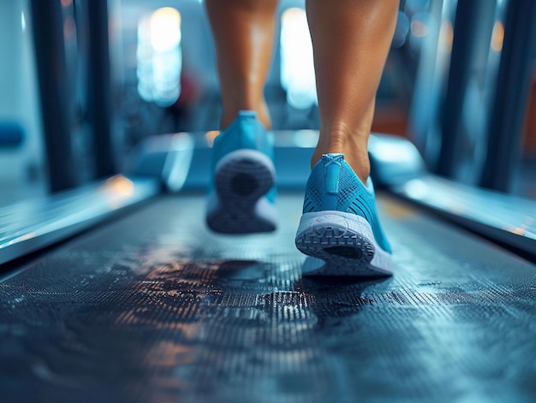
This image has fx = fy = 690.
camera proximity the spot at (x=348, y=109) vs the spot at (x=420, y=329) = The spot at (x=420, y=329)
closest to lens, the blue running shoe at (x=342, y=222) or the spot at (x=63, y=230) = The blue running shoe at (x=342, y=222)
camera depth of the spot at (x=233, y=25) = 993 mm
the spot at (x=233, y=25) to the blue running shoe at (x=342, y=222) dist = 385 mm
